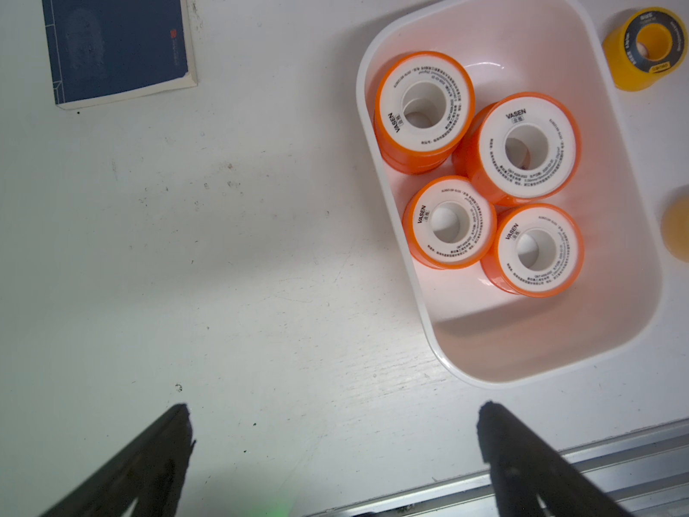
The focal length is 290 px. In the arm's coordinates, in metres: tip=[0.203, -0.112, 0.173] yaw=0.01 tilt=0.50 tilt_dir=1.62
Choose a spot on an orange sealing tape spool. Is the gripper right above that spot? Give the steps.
Orange sealing tape spool: at (424, 104)
Where the gripper would land: (347, 320)
Gap right in the picture ~ 0.061 m
Gap up in the picture ~ 0.163 m
Picture right, in the arm's axes = (cos(yaw), sin(yaw)) = (cos(0.01), sin(0.01)) = (1.000, 0.010)
Picture up, in the arm's axes = (-sin(yaw), cos(yaw)) = (-0.010, 1.000)
Move = gap right * picture right + gap up * picture up = 0.061 * (1.000, 0.010) + 0.163 * (-0.010, 1.000) = (0.059, 0.164) m
Goal = tip + move = (0.203, -0.112) + (0.059, 0.164) = (0.262, 0.052) m
Distance to move = sqrt(0.059**2 + 0.164**2) = 0.174 m
Lined up (within 0.02 m)? 0.174 >= 0.02, so no
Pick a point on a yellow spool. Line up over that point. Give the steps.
Yellow spool: at (645, 47)
Where the gripper would land: (347, 320)
Gap right in the picture ~ 0.258 m
Gap up in the picture ~ 0.221 m
Picture right, in the arm's axes = (cos(yaw), sin(yaw)) = (cos(0.01), sin(0.01)) = (1.000, 0.010)
Picture up, in the arm's axes = (-sin(yaw), cos(yaw)) = (-0.010, 1.000)
Move = gap right * picture right + gap up * picture up = 0.258 * (1.000, 0.010) + 0.221 * (-0.010, 1.000) = (0.256, 0.224) m
Goal = tip + move = (0.203, -0.112) + (0.256, 0.224) = (0.459, 0.112) m
Distance to move = sqrt(0.256**2 + 0.224**2) = 0.340 m
Lined up already (within 0.02 m)? 0.340 >= 0.02, so no
